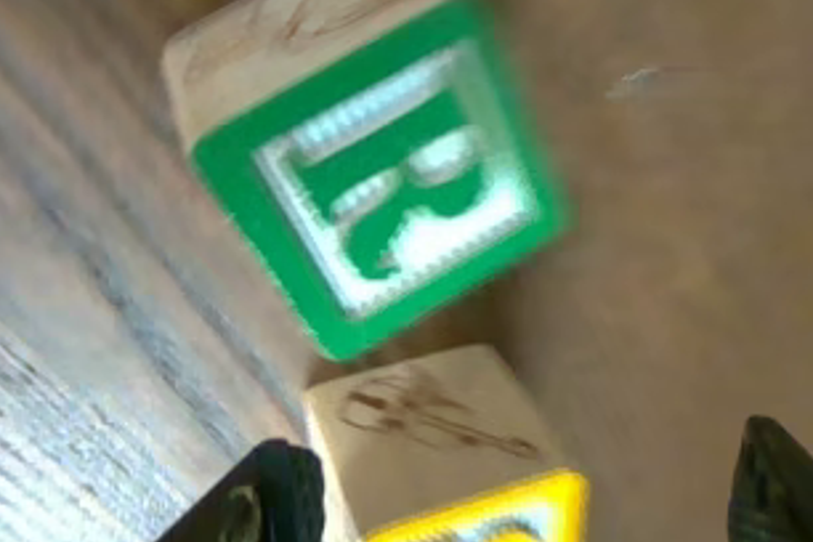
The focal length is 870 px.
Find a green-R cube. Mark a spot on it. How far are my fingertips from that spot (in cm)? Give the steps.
Where the fingertips would meet: pixel (487, 485), depth ~ 9.5 cm
Green-R cube: pixel (344, 96), depth ~ 8.0 cm
Ahead = object depth - fingertip depth = 8.0 - 9.5 = -1.5 cm
Right of the fingertips ~ -1.3 cm
Down from the fingertips ~ -4.1 cm
Total distance = sqrt(ahead**2 + right**2 + down**2) = sqrt((-1.5)**2 + (-1.3)**2 + (-4.1)**2) = 4.6 cm
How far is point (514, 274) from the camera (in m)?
0.138
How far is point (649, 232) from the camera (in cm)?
14.7
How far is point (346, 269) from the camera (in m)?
0.087
